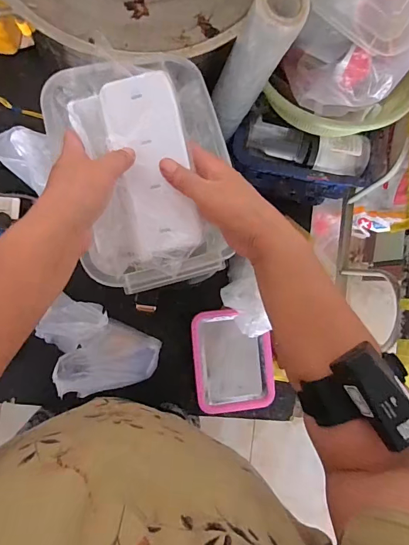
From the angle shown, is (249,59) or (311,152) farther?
(311,152)

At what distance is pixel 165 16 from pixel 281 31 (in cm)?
16.6

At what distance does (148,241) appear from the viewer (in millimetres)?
379

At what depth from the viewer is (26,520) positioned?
8.18 inches

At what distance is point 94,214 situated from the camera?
0.314 m

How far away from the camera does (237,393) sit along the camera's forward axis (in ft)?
2.936

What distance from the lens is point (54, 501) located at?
0.221 metres

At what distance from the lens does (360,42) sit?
56.0 centimetres

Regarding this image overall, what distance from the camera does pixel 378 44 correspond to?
0.557 m

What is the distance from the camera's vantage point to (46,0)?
0.482 metres

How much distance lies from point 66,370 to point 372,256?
3.595ft

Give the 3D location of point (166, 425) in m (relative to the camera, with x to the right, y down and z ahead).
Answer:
(-0.033, 0.135, 0.346)

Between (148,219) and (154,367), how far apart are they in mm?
525

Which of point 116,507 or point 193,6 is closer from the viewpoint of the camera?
point 116,507

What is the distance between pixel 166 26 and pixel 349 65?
27.3 centimetres

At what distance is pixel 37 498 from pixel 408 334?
617 mm

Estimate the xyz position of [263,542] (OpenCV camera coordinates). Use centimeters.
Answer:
(3.5, 16.1, 23.3)

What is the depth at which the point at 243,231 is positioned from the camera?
34.3cm

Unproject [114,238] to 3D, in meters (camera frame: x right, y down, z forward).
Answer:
(-0.090, -0.034, 0.392)

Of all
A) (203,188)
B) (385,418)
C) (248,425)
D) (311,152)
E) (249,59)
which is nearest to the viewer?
(385,418)

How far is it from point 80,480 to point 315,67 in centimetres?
60.8

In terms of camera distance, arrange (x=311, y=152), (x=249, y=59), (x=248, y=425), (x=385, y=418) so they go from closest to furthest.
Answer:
(x=385, y=418)
(x=249, y=59)
(x=311, y=152)
(x=248, y=425)

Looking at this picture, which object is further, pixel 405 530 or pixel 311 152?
pixel 311 152
